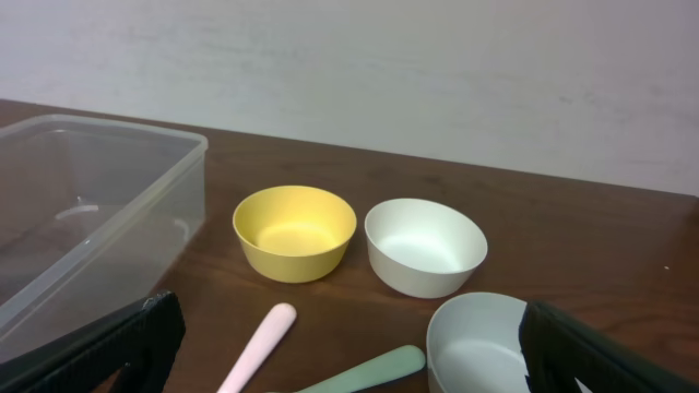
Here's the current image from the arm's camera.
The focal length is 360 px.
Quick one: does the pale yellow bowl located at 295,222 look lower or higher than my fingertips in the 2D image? higher
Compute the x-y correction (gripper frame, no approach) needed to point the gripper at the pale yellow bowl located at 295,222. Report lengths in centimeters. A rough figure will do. 6 to the left and 12 down
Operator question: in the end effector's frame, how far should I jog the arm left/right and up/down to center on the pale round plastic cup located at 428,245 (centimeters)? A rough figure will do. 9 to the right and 14 down
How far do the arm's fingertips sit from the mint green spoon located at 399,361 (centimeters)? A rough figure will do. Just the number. 20
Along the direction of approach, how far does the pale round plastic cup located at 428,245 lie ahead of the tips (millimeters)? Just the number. 254
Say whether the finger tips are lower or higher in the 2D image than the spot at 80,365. higher
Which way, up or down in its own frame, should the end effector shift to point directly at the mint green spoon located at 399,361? down
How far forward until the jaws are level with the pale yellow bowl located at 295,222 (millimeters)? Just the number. 267
